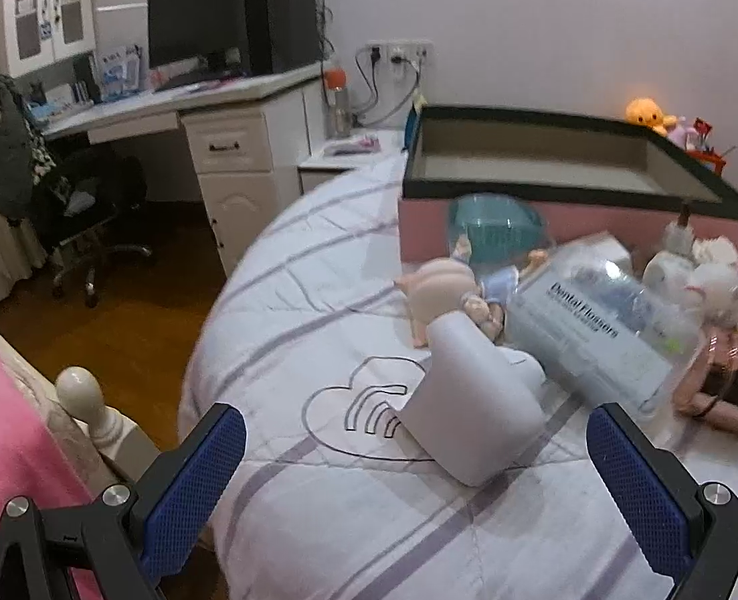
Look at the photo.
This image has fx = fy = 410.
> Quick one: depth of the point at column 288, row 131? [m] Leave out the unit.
1.168
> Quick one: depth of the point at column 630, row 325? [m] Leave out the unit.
0.155
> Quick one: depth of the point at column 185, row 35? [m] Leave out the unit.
1.275
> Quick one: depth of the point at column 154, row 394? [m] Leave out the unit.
1.110
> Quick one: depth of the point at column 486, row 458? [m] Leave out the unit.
0.135
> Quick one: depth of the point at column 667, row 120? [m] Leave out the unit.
0.965
